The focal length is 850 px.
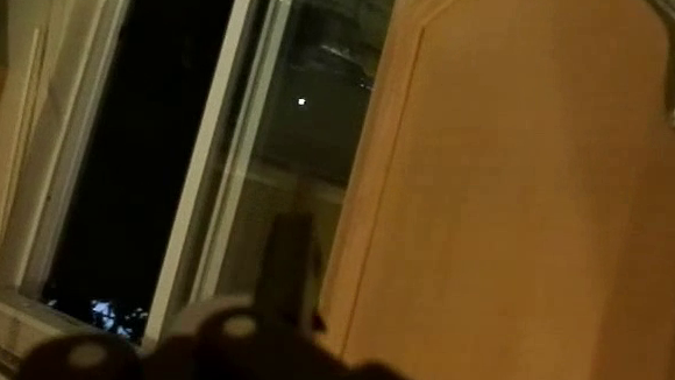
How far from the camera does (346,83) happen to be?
1318 millimetres

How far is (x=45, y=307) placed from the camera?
65.26 inches

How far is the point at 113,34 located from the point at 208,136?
0.556 meters

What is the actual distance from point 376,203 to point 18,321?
1275 millimetres

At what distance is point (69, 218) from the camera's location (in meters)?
1.811

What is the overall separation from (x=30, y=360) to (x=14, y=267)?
70.75 inches

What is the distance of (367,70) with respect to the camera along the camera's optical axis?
1288 millimetres

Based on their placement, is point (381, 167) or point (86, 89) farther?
point (86, 89)

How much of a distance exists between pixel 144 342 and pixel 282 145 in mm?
399

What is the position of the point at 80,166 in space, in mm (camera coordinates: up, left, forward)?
(51, 538, 1837)

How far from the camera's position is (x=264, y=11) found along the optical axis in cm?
145.9

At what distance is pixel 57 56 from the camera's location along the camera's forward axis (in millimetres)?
1823

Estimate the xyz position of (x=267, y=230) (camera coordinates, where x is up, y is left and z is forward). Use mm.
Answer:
(-63, 109, 1352)

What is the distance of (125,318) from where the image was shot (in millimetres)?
1535

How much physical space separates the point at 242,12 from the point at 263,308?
4.545 feet

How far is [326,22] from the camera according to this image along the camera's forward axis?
1371 mm

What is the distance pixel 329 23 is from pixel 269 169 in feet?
0.829

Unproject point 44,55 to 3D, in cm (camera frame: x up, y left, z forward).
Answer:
(28.3, 61.1, 183.2)

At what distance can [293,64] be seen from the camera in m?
1.399
